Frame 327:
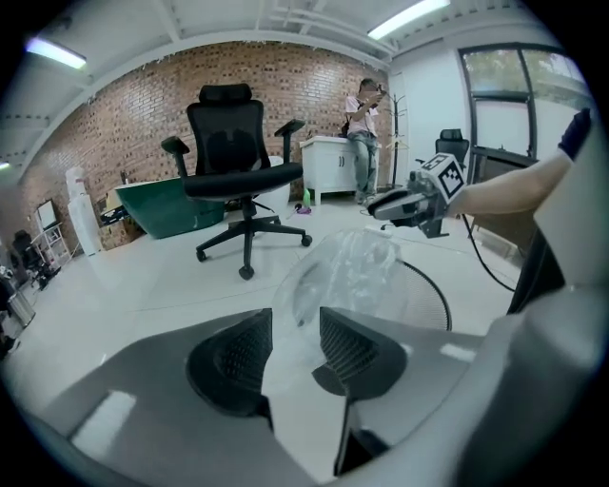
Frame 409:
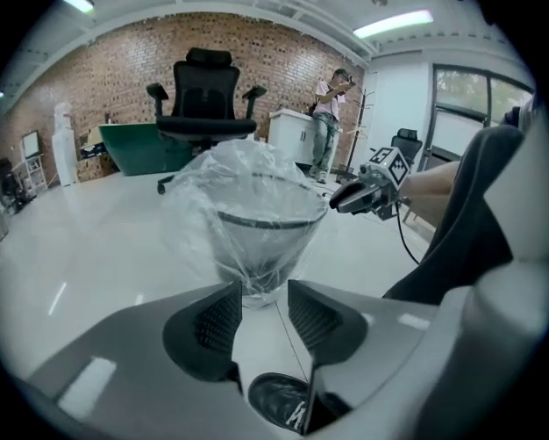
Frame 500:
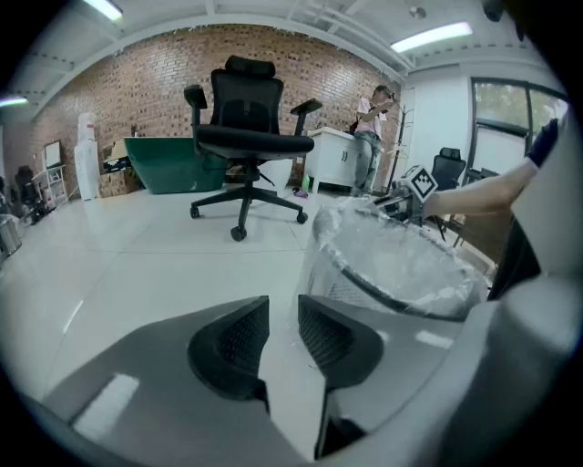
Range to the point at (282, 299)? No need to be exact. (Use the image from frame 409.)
I'd estimate 328 mm.
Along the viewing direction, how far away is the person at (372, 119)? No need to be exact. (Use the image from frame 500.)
Roughly 1228 mm.
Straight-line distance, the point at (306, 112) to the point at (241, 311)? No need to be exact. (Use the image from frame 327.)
Around 2347 mm.
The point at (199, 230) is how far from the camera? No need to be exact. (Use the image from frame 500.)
It's about 623 mm away.
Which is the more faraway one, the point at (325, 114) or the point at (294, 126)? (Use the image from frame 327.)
The point at (325, 114) is further.
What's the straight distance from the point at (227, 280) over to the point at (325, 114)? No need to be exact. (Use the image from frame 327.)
Around 2391 mm, point to point.
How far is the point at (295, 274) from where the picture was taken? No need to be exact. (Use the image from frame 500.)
I'd estimate 458 mm.
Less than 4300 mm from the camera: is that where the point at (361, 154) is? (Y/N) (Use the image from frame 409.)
Y
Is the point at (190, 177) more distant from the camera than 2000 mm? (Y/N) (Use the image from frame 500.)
N
